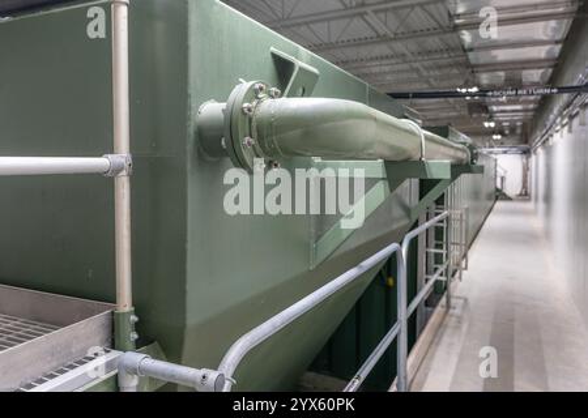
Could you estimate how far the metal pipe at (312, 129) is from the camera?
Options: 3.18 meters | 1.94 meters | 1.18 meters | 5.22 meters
3.18 meters
